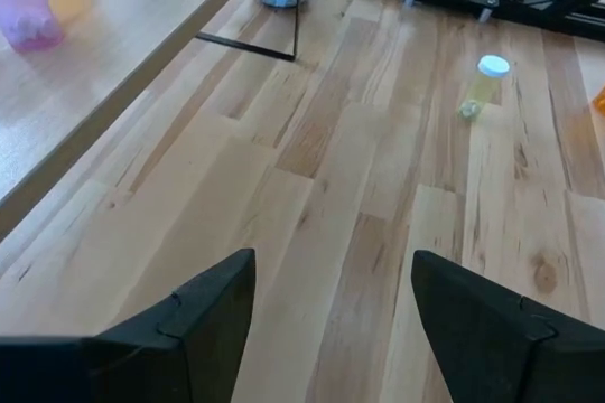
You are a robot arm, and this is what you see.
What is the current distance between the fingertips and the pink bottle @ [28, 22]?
7.2 in
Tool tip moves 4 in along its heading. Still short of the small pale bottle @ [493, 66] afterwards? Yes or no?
Yes
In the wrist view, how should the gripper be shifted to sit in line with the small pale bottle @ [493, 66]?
Right by 6.3 in; up by 2.4 in
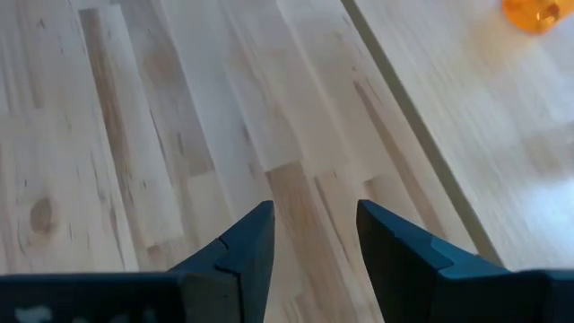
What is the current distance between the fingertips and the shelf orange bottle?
8.2 in
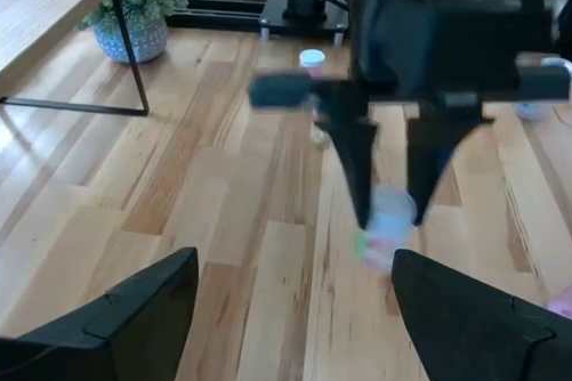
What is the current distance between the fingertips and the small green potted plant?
17.6 in
